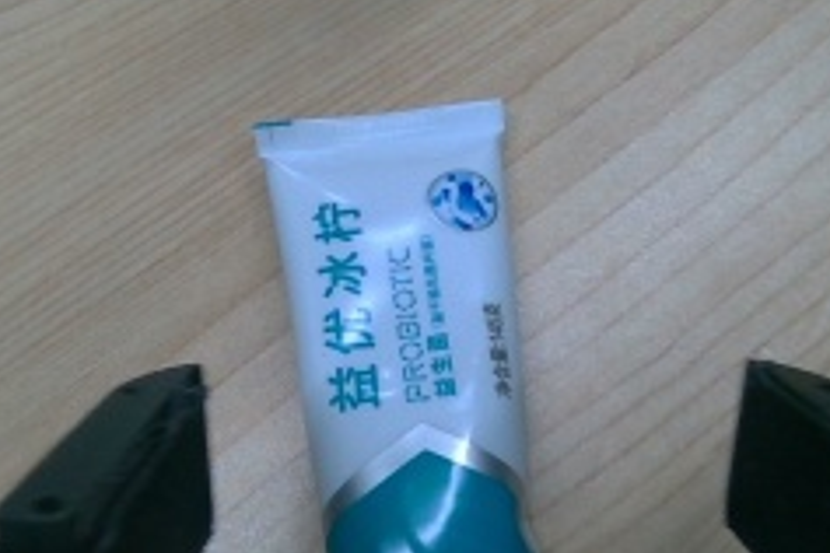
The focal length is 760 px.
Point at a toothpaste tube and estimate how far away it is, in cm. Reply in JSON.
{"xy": [383, 183], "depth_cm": 13.6}
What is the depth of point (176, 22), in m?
0.163
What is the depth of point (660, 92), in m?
0.147
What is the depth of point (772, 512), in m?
0.090
